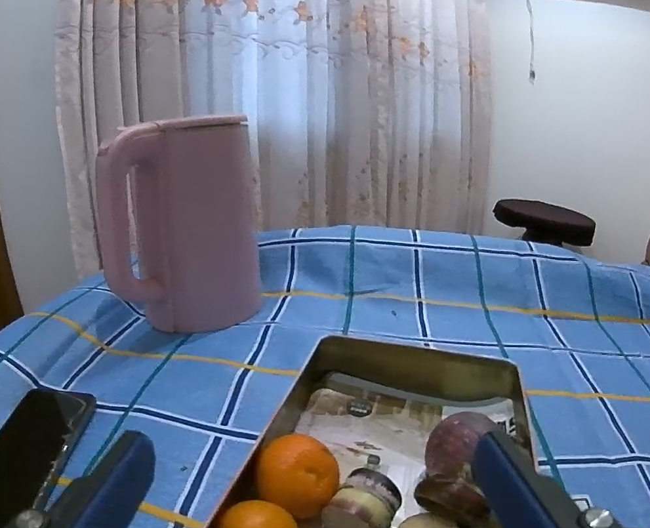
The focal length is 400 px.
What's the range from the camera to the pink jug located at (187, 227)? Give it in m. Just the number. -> 0.361
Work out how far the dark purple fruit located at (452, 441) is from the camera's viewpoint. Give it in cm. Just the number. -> 19.2
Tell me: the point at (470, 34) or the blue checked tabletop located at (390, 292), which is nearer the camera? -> blue checked tabletop located at (390, 292)
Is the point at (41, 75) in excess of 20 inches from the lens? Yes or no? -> Yes.
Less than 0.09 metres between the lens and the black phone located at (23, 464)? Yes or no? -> No.
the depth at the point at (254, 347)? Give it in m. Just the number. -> 0.357
